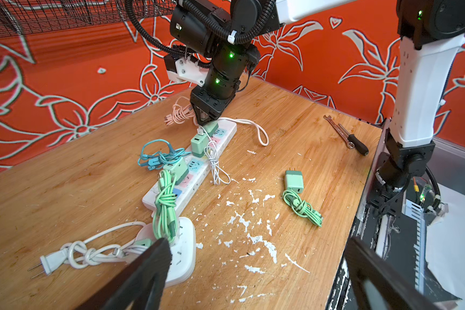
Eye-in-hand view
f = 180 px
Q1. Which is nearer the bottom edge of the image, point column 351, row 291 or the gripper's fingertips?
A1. point column 351, row 291

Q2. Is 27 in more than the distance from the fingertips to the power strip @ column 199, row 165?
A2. yes

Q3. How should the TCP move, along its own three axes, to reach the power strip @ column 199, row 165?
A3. 5.4 in left / 6.1 in down / 12.2 in forward

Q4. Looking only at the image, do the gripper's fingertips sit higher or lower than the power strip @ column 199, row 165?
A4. lower

